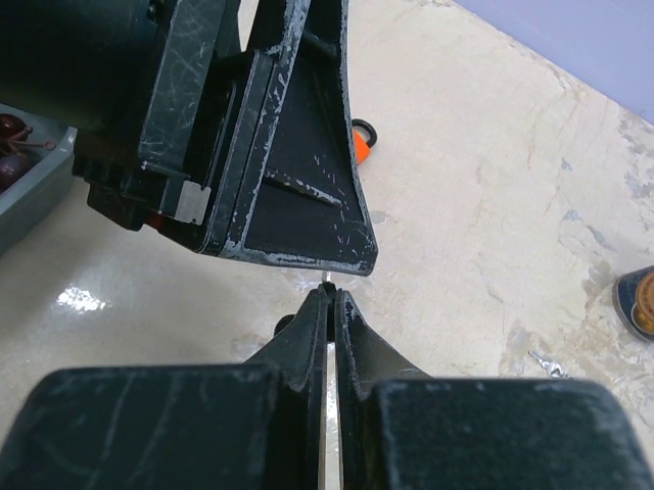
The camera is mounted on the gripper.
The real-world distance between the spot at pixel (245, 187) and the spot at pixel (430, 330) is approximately 256 millimeters.
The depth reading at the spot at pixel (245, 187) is 99 millimeters.
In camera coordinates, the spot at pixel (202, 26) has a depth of 88 millimeters.
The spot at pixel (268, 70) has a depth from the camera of 96 millimeters.
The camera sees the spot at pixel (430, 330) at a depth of 322 millimeters.
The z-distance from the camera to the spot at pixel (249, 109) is 95 millimeters.
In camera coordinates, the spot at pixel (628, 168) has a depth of 511 millimeters.
